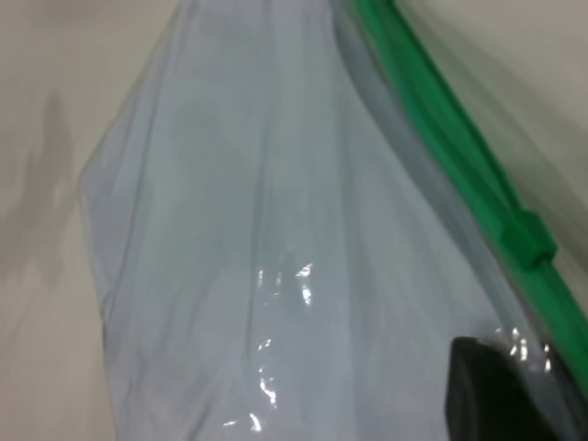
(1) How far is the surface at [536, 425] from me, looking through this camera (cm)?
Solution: Looks like 8.8 cm.
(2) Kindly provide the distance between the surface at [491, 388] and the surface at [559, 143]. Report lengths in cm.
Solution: 7.2 cm or so.
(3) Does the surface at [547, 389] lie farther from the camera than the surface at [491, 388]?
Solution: Yes.
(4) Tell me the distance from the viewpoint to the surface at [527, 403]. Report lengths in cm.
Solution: Somewhere near 9.5 cm.
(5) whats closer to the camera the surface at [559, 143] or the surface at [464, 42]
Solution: The nearer one is the surface at [559, 143].
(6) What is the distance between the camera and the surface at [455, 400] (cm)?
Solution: I'd estimate 12.1 cm.
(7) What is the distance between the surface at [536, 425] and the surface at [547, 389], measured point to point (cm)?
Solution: Best guess: 3.6 cm.
